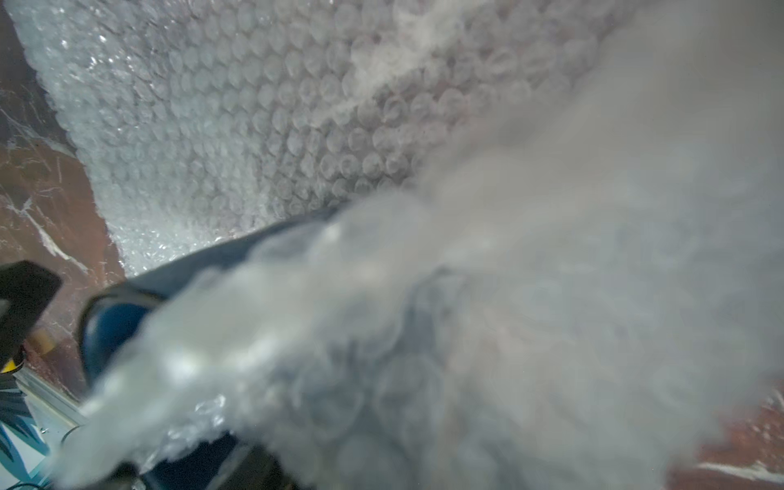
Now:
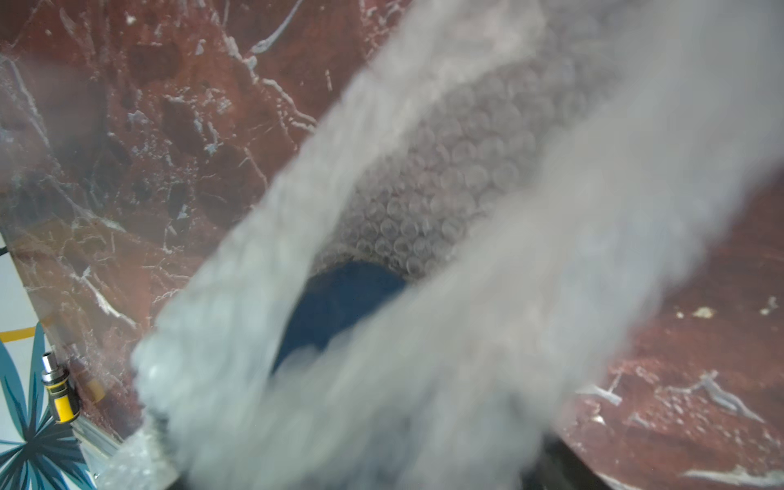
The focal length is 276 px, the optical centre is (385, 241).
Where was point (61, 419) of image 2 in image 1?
[4, 370]
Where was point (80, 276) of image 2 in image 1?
[19, 208]
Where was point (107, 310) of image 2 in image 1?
[53, 251]
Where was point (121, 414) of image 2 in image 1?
[72, 368]
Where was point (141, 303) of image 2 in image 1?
[94, 245]
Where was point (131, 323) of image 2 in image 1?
[82, 268]
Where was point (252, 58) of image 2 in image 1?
out of view
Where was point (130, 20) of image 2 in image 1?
out of view
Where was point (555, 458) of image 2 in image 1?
on the gripper
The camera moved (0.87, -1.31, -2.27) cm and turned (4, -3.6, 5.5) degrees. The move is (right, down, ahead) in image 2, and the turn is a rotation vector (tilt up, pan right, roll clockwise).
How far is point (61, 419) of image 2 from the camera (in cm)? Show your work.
Same point in image 1: (4, 370)
Lens distortion: small, but non-square pixels can throw off triangulation
Depth by eye ≈ 41.7 cm
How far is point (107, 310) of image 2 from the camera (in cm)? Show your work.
Same point in image 1: (53, 251)
Lens distortion: small
Corrected for the turn = (53, 251) rotated by (-4, 3.6, -5.5) degrees = (93, 298)
Shift in x = 93 - 107 = -14 px
Pixels from centre = 93 - 385 = -292 px
Depth = (focal length · move right - pixels from centre · move ahead) / shift = (276 · 0.87 - (-292) · (-2.27)) / (-14) = (240.12 - 662.84) / (-14) = -422.72 / (-14) = 30.2 cm
